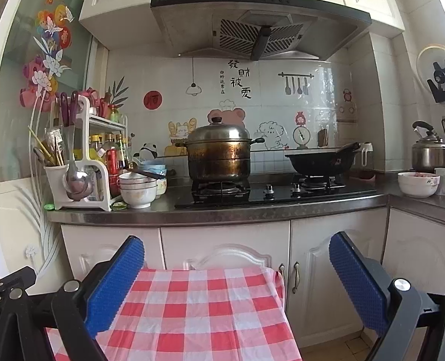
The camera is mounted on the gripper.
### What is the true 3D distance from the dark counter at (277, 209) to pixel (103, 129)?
73.4cm

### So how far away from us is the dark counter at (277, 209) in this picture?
67.3cm

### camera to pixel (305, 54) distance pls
110.7cm

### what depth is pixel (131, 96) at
114.4cm

